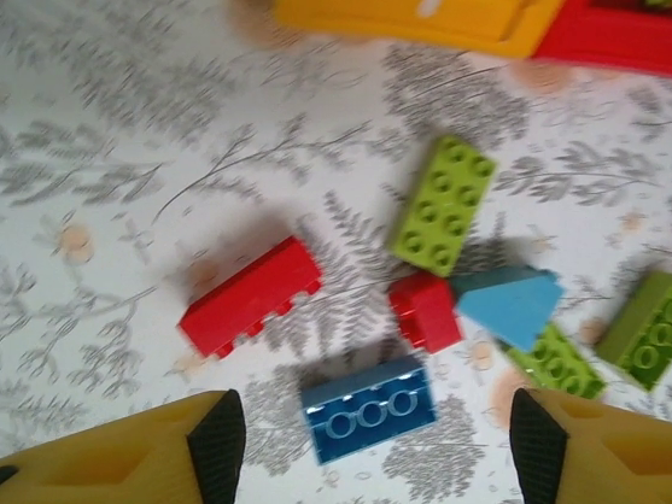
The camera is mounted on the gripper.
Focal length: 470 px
What lateral offset do the fingertips have to make up to be aligned with the yellow bin located at (497, 4), in mm? Format: JSON Positive means right.

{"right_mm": 53}

what sideways move puts the gripper in line with the blue brick located at (355, 412), in mm? Format: JSON Use signs: + is right.

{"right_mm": -9}

wrist view, how much up or down to line the jaws with the blue brick located at (355, 412), in mm? Format: JSON Positive means up.

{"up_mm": -104}

Find the depth of the yellow bin located at (497, 4). Give it in mm. Format: JSON

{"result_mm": 201}

Along the direction of approach, how far does the blue brick located at (355, 412) lie ahead of the tips, in mm? Format: JSON

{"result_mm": 99}

